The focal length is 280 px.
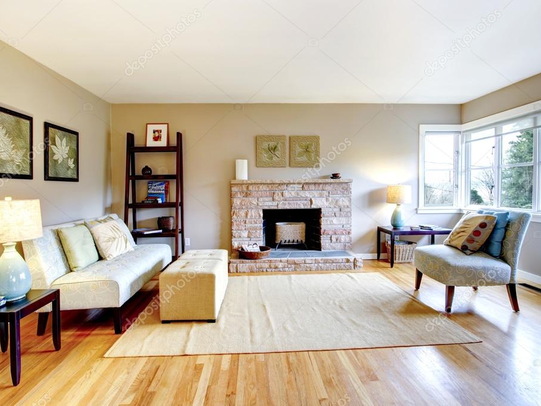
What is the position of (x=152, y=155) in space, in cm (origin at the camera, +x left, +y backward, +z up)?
(182, -444, 73)

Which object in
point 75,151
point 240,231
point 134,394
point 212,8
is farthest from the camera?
point 240,231

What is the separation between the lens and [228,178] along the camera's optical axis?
4.45 m

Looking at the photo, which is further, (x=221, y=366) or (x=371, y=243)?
(x=371, y=243)

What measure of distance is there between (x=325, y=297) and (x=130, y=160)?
11.3 ft

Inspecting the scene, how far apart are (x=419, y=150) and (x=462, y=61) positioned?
1.70 metres

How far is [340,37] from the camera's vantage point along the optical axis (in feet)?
8.27

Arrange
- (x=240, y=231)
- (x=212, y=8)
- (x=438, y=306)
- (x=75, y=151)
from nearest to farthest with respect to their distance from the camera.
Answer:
(x=212, y=8), (x=438, y=306), (x=75, y=151), (x=240, y=231)

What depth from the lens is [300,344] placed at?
2.04 meters

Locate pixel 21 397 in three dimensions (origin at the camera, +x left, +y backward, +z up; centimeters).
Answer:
(136, -160, -106)

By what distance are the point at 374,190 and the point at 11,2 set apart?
14.5 feet

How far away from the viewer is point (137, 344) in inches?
82.9

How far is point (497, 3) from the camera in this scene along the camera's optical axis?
2.00 meters

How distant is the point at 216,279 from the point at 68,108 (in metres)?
2.84

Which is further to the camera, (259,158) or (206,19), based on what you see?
(259,158)

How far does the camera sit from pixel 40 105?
2.99m

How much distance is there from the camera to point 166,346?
6.80 ft

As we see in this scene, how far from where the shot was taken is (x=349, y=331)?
7.22 feet

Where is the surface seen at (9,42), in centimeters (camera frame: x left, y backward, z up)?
(229, -258, 141)

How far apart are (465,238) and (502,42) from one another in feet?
6.12

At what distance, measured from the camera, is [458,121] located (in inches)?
175

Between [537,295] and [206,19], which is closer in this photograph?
[206,19]

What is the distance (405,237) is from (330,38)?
3375 mm
